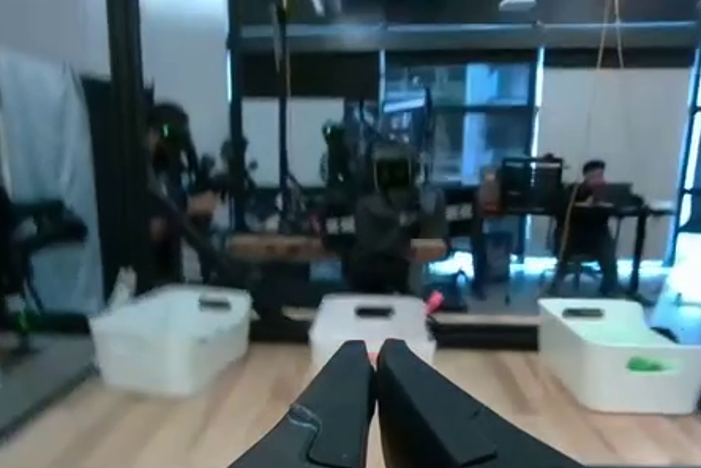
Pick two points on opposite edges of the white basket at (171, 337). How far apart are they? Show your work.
Physical size ≈ 19.4 cm
Edges: (95, 340), (247, 340)
Apparent size = 247 − 95 = 152 px
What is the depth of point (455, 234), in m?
0.609
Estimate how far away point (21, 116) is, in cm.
264.3
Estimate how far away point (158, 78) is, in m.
3.655
